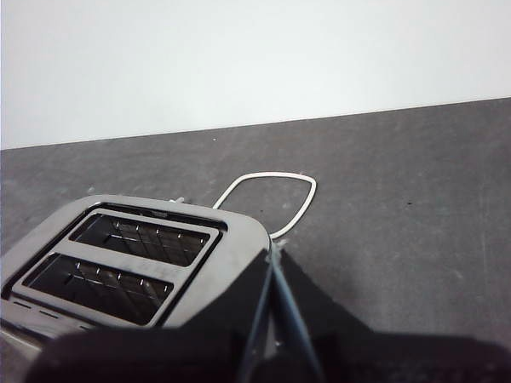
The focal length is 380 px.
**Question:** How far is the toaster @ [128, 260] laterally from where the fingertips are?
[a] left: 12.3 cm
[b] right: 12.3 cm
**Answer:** [a]

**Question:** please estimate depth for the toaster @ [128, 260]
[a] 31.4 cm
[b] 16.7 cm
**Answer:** [a]

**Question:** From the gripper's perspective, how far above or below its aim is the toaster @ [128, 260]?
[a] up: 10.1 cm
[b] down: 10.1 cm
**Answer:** [b]

